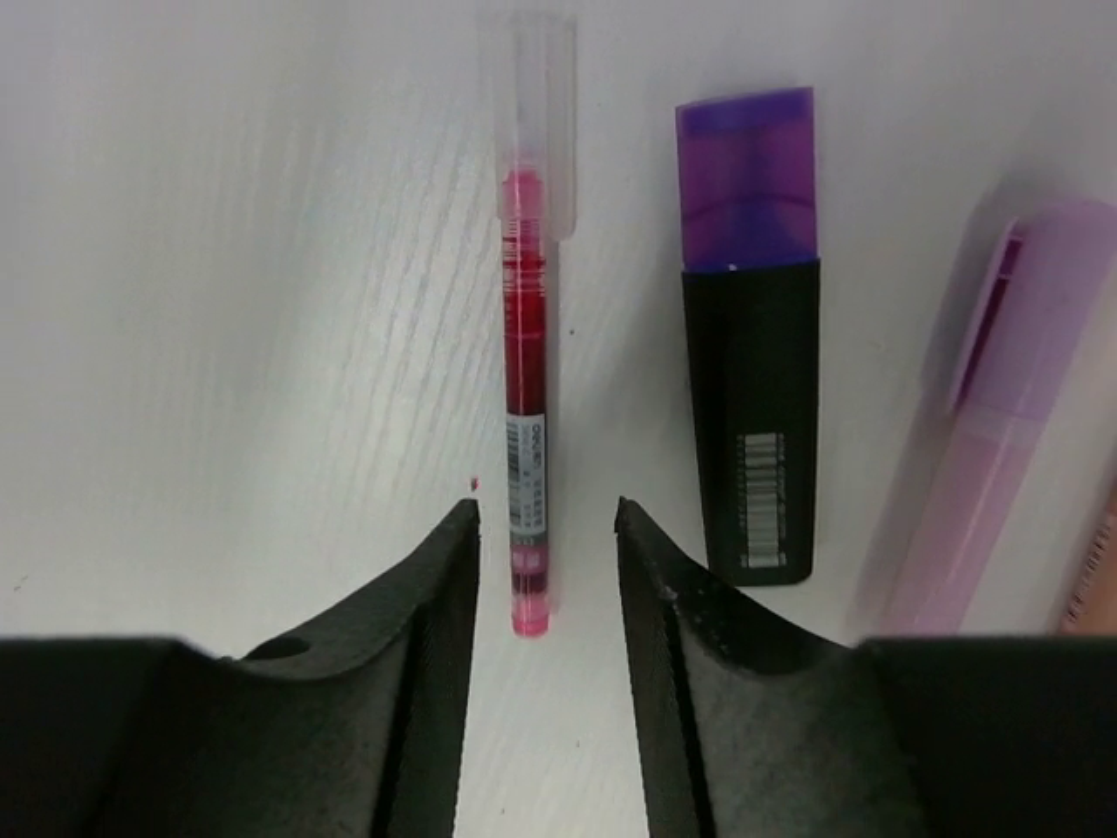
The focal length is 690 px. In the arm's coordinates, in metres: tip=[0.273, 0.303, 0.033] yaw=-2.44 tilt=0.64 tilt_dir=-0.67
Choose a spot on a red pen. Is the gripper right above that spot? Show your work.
Red pen: pixel (529, 53)
Spot straight below the gripper: (559, 485)
Error right in the picture ≈ -0.005 m
Error up in the picture ≈ 0.097 m
Picture right, in the arm's axes = (cos(yaw), sin(yaw)) = (cos(-2.44), sin(-2.44)) = (-0.764, -0.645)
Picture up, in the arm's axes = (-sin(yaw), cos(yaw)) = (0.645, -0.764)
Move = error right · picture right + error up · picture up = -0.005 · (-0.764, -0.645) + 0.097 · (0.645, -0.764) = (0.066, -0.071) m
Goal = tip + move = (0.273, 0.303) + (0.066, -0.071) = (0.339, 0.232) m
Distance to move = √(0.066² + (-0.071)²) = 0.097 m
Lined up (within 0.02 m)? 0.097 ≥ 0.02, so no
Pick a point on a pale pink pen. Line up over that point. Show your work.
Pale pink pen: pixel (1053, 262)
Spot straight below the gripper: (559, 485)
Error right in the picture ≈ 0.096 m
Error up in the picture ≈ 0.054 m
Picture right, in the arm's axes = (cos(yaw), sin(yaw)) = (cos(-2.44), sin(-2.44)) = (-0.764, -0.645)
Picture up, in the arm's axes = (-sin(yaw), cos(yaw)) = (0.645, -0.764)
Move = error right · picture right + error up · picture up = 0.096 · (-0.764, -0.645) + 0.054 · (0.645, -0.764) = (-0.039, -0.103) m
Goal = tip + move = (0.273, 0.303) + (-0.039, -0.103) = (0.234, 0.200) m
Distance to move = √((-0.039)² + (-0.103)²) = 0.110 m
Lined up already (within 0.02 m)? 0.110 ≥ 0.02, so no
